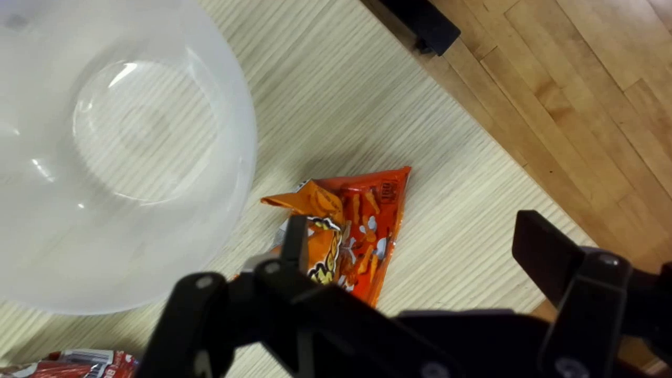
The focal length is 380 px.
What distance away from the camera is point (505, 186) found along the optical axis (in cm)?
29.6

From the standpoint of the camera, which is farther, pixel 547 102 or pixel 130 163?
pixel 547 102

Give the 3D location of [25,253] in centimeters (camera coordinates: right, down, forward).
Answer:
(-19.7, 4.3, 24.0)

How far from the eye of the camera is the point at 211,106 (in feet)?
0.933

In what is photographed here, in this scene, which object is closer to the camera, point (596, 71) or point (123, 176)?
point (123, 176)

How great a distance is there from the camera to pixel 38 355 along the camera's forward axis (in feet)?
1.043

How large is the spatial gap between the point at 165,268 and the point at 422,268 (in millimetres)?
188

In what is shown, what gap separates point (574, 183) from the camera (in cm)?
103.0

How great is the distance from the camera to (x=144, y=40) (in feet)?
0.898

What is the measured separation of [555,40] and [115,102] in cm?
104.0

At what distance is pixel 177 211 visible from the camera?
29.4cm

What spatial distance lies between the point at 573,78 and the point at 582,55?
59 mm

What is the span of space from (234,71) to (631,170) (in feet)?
3.844

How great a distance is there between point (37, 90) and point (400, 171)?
0.263 metres

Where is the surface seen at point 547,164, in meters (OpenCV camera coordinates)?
(0.555, -0.053, 1.023)

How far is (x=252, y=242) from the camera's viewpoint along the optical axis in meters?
0.303

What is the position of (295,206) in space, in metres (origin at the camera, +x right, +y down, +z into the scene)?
(-0.027, 0.013, 0.238)

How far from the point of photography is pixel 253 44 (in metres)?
0.278

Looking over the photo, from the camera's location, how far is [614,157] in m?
1.019

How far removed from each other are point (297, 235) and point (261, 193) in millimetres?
167
